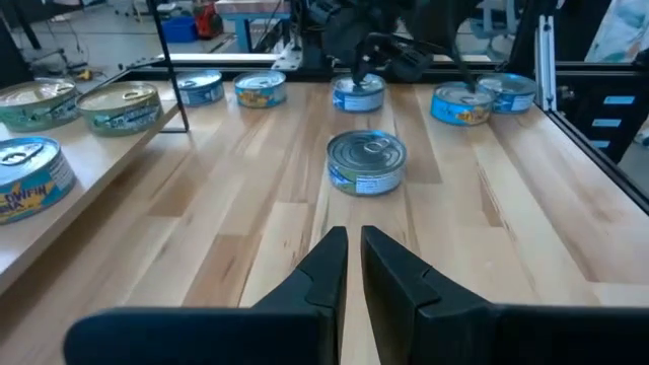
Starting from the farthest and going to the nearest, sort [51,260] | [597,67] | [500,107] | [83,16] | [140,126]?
[83,16] > [597,67] > [500,107] > [140,126] > [51,260]

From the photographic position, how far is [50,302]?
9.77 inches

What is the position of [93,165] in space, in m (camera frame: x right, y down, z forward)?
(-0.230, -0.020, 0.321)

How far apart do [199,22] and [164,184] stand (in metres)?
4.444

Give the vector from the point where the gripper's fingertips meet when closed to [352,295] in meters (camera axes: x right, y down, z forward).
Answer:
(0.009, 0.064, 0.139)

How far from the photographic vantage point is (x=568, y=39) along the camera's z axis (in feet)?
9.302

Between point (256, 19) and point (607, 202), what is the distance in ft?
5.654

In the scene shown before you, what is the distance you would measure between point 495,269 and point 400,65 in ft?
0.891

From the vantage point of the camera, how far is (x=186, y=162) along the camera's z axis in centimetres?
40.3

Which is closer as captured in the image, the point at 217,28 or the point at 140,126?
the point at 140,126

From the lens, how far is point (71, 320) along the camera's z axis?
0.236 m

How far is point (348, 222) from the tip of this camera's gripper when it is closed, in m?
0.202

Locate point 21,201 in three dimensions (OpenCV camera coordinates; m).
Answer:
(-0.238, 0.012, 0.253)

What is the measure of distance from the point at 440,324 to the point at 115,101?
0.421 m

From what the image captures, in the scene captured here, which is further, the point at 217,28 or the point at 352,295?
the point at 217,28

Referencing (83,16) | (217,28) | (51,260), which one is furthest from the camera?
(83,16)

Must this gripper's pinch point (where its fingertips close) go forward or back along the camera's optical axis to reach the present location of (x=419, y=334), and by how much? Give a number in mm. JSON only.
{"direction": "back", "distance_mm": 52}

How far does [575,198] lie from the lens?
331mm

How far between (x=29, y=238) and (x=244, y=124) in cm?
29.2

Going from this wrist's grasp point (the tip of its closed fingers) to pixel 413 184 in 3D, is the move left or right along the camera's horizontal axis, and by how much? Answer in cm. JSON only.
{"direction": "right", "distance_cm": 8.4}

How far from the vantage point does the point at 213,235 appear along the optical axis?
30.2 centimetres

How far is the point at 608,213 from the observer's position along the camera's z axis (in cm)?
31.2

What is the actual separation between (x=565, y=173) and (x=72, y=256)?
0.503 metres

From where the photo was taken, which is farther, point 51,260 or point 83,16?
point 83,16

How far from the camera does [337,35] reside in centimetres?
39.6

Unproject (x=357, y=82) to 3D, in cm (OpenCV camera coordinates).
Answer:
(4.6, -15.5, 49.2)

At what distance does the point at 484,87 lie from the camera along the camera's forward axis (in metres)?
0.488
